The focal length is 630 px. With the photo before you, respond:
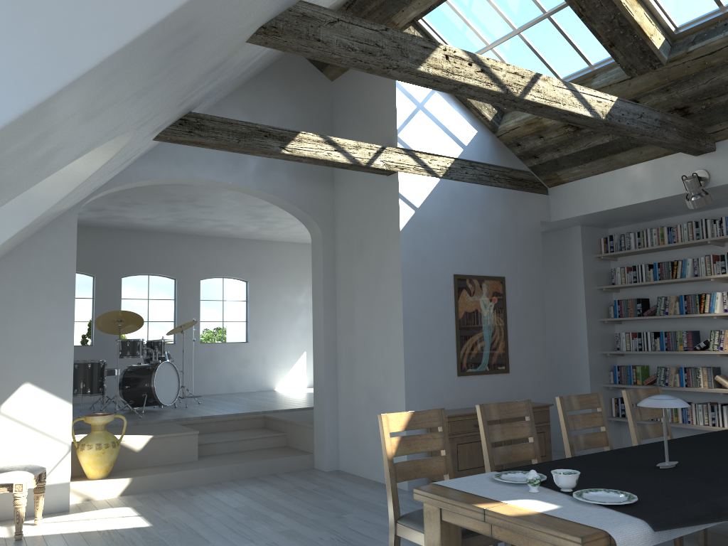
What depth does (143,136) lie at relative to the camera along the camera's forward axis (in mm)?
4400

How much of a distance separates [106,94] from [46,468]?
4.44m

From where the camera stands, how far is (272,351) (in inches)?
485

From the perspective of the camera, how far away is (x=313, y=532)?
4.73 m

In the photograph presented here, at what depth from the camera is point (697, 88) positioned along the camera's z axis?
543cm

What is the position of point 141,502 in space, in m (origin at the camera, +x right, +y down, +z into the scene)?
(-2.02, 2.09, 5.73)

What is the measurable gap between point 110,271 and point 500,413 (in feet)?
28.2

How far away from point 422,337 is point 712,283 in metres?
3.35

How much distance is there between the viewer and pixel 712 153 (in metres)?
5.88

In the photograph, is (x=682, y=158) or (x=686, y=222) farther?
(x=686, y=222)

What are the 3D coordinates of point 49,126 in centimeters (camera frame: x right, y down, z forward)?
(-99, -46, 199)

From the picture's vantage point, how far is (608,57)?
591 centimetres

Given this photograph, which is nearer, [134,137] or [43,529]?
[134,137]

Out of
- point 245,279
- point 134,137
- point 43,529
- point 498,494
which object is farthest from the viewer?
point 245,279

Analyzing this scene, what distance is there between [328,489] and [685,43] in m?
5.09

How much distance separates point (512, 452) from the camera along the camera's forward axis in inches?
159

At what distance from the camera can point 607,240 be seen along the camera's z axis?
25.7ft

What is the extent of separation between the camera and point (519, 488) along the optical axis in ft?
9.33

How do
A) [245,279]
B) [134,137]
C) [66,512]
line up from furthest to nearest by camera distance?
[245,279]
[66,512]
[134,137]

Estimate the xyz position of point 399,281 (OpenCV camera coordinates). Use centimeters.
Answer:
(35, 8, 620)

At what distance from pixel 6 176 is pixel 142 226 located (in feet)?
29.1

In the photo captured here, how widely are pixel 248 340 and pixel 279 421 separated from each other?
14.2 feet

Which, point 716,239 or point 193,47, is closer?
point 193,47
